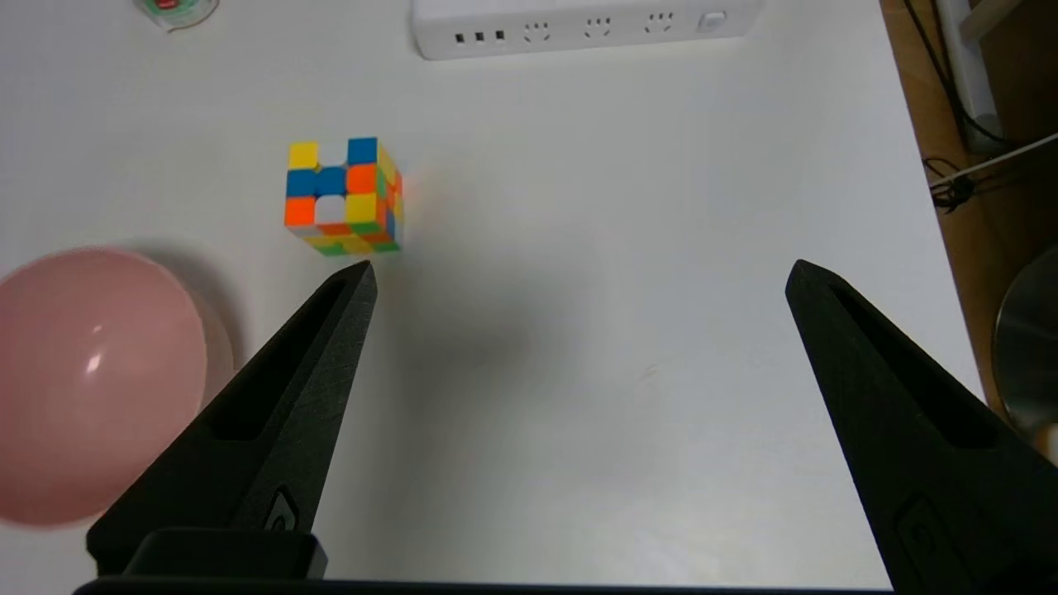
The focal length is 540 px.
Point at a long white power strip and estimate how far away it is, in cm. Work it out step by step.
Location: (583, 26)
Edges: (411, 30), (749, 30)
Size in the image = 749 − 411 = 338 px
Actual size ≈ 24.0 cm
Distance = focal length × actual size / size in the image = 540 × 24.0 / 338 = 38.3 cm
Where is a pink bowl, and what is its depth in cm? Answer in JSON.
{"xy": [91, 384], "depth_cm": 34.1}
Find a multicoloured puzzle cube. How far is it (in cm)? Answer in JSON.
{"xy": [344, 197], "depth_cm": 31.4}
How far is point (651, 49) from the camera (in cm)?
39.3
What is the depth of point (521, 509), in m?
0.327
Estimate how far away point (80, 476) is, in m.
0.315
